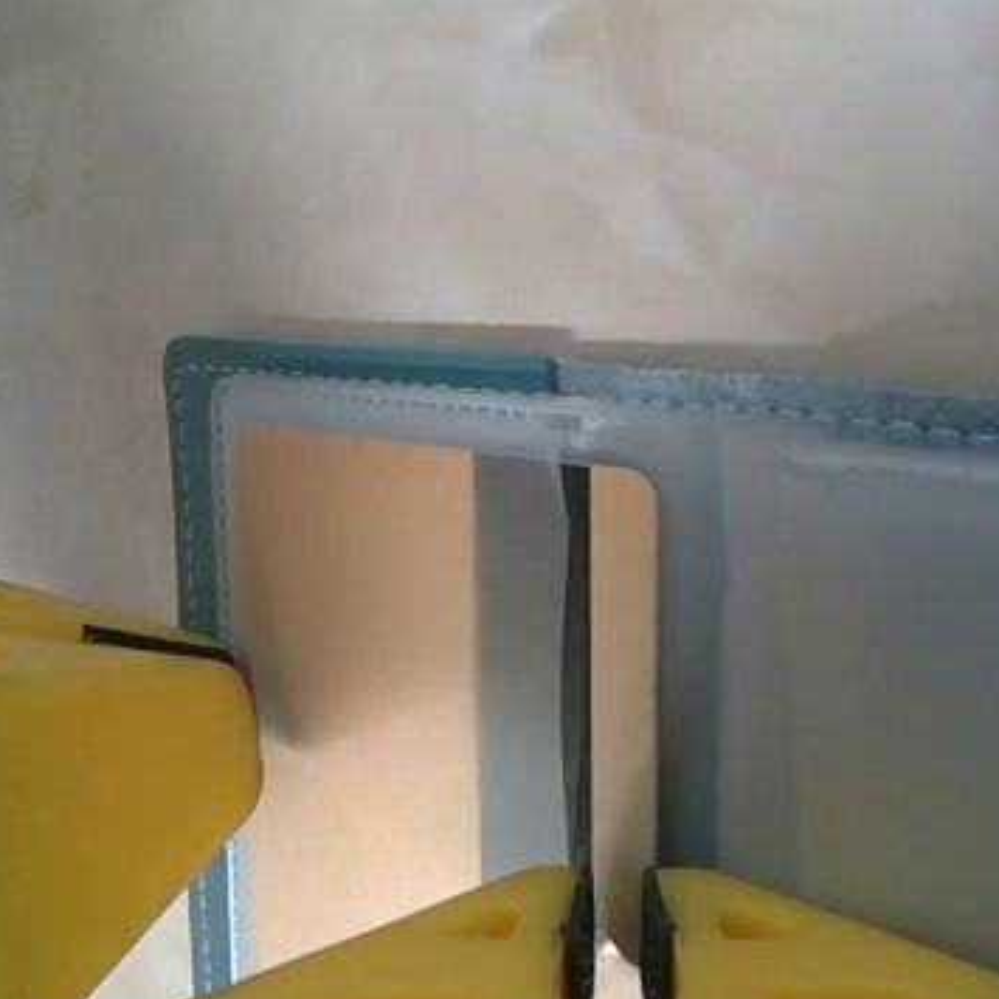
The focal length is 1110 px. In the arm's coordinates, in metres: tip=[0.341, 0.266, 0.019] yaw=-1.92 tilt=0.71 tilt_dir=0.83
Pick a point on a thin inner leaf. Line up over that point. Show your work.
Thin inner leaf: at (522, 659)
Where the gripper would land: (627, 917)
Offset right in the picture ≈ -0.012 m
Offset up in the picture ≈ 0.020 m
Picture right, in the arm's axes = (cos(yaw), sin(yaw)) = (cos(-1.92), sin(-1.92)) = (-0.342, -0.940)
Picture up, in the arm's axes = (-sin(yaw), cos(yaw)) = (0.940, -0.342)
Move = offset right × picture right + offset up × picture up = -0.012 × (-0.342, -0.940) + 0.020 × (0.940, -0.342) = (0.023, 0.004) m
New position = tip + move = (0.341, 0.266) + (0.023, 0.004) = (0.364, 0.270) m
Length of the move = √(0.023² + 0.004²) = 0.023 m
Lined up to begin with (within 0.02 m)? 0.023 ≥ 0.02, so no
